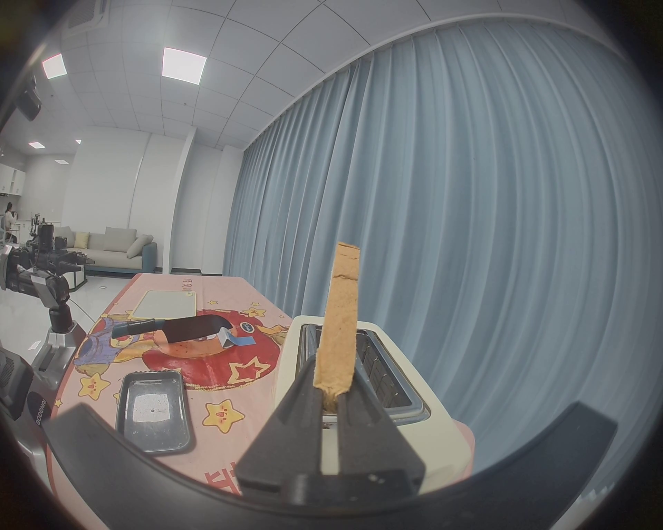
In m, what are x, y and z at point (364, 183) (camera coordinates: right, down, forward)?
(0.198, -0.485, 1.008)

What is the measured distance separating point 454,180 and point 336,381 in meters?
0.86

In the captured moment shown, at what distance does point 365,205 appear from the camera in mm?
1021

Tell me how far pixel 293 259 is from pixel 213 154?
3648 millimetres

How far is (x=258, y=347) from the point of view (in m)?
0.38

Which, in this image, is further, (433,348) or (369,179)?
(369,179)

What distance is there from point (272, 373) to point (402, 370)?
0.26m

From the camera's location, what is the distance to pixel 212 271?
3.33 metres

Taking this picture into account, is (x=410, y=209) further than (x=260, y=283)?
No

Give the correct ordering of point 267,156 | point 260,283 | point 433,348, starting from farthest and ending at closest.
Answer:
point 267,156 → point 260,283 → point 433,348

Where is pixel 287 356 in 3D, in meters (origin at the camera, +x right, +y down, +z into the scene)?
(-0.039, 0.081, 0.146)

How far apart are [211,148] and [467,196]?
14.899 feet

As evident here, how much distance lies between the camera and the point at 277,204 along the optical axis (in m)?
1.75

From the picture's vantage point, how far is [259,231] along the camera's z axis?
2026 mm

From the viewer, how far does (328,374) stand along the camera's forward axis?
6.6 cm

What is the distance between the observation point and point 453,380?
0.56 metres

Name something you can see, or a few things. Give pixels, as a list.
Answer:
- bread [339,324]

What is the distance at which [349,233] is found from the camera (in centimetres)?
105.3
